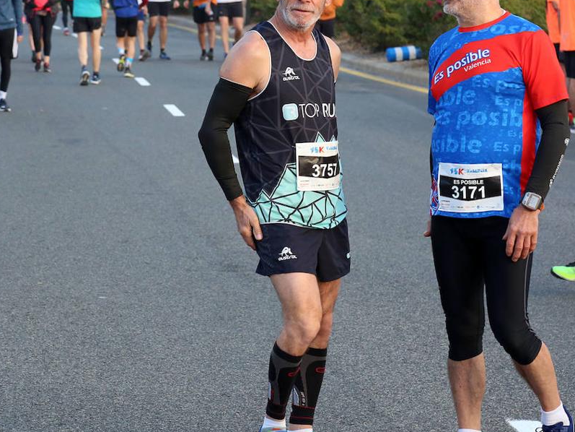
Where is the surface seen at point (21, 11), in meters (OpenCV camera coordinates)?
(-3.24, -2.48, 16.86)

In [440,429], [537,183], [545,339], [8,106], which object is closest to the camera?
[537,183]

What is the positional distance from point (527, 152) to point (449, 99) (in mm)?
314

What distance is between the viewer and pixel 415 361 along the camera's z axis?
6203 mm

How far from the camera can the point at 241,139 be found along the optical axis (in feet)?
15.6

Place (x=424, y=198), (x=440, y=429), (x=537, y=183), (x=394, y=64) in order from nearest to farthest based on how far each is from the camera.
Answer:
(x=537, y=183), (x=440, y=429), (x=424, y=198), (x=394, y=64)

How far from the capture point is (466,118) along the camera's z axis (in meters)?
4.54

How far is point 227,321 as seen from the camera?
6.95 meters

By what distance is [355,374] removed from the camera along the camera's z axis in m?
6.00

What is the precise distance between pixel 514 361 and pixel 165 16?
2165 centimetres

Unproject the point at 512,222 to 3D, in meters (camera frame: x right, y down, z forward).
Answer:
(0.72, 0.02, 4.39)

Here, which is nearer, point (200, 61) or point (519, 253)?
point (519, 253)

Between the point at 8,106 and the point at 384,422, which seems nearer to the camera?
the point at 384,422

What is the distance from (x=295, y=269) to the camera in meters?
4.59

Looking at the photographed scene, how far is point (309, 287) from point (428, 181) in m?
7.02

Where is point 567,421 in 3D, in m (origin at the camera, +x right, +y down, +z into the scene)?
(0.94, 0.69, 4.63)

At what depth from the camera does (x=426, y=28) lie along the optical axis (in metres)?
22.3

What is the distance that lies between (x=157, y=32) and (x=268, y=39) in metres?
30.6

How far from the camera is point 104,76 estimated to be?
865 inches

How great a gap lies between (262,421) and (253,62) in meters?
1.38

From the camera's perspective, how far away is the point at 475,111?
4.52 m

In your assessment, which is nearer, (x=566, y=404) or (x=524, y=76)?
(x=524, y=76)

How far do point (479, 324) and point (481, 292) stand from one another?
0.36 feet
